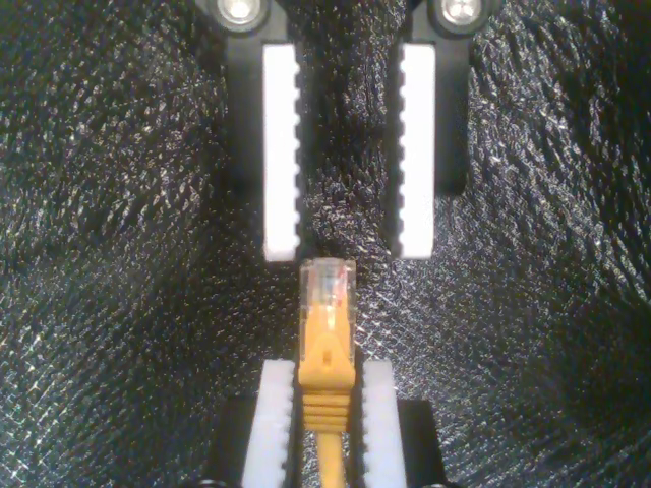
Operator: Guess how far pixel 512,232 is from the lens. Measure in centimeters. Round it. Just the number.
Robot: 43
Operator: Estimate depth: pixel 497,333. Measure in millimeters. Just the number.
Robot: 430
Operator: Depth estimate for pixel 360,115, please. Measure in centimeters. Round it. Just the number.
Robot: 43
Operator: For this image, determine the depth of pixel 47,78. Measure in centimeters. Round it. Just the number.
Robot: 42
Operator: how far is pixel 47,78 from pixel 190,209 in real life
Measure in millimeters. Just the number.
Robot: 129
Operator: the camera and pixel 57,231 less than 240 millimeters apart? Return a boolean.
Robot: false
